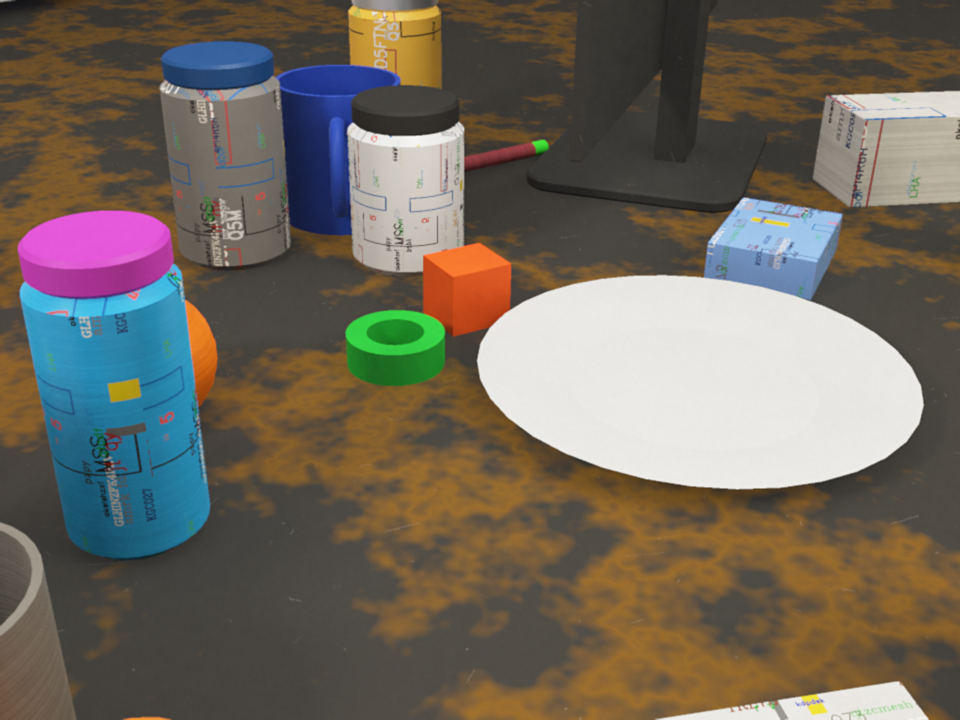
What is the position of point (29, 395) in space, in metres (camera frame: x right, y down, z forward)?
(-0.237, 0.019, 0.589)

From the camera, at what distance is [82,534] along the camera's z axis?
461 mm

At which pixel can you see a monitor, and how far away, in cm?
(629, 148), 94.5 cm

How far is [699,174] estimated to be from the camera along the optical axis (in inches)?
34.95

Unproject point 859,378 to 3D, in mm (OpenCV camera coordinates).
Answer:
(202, 10, 595)

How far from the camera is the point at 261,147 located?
701mm

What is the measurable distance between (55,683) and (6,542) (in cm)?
4.6

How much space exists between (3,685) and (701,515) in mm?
303

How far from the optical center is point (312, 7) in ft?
4.94

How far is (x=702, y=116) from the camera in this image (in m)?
1.07

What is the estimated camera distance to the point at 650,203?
33.47 inches

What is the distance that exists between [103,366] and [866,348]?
40.8 centimetres

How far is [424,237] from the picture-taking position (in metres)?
0.71

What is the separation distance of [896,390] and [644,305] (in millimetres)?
158

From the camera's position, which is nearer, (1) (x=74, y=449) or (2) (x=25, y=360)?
(1) (x=74, y=449)

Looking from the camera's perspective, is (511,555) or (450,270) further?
(450,270)

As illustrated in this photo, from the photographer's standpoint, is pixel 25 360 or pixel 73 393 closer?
pixel 73 393

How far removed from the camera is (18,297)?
0.69 meters
